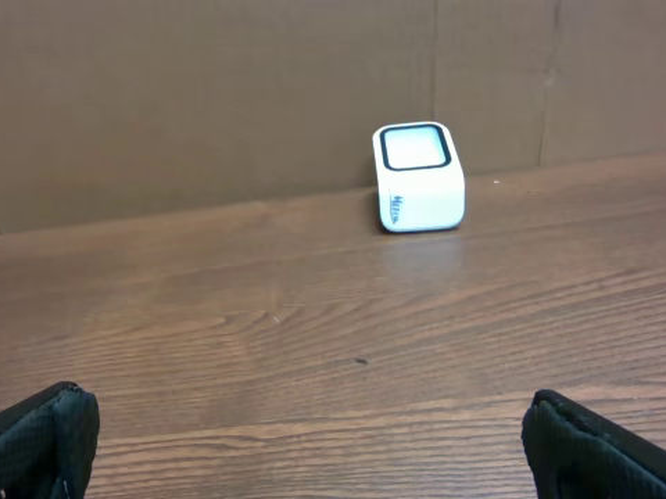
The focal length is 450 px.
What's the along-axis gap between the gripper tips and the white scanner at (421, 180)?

The white scanner at (421, 180) is 15.3 inches ahead.

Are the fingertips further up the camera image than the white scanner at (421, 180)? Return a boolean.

False.

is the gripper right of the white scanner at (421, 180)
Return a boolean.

false

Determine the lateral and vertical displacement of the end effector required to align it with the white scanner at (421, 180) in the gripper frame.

The gripper should go 4.7 inches right and 2.8 inches down.

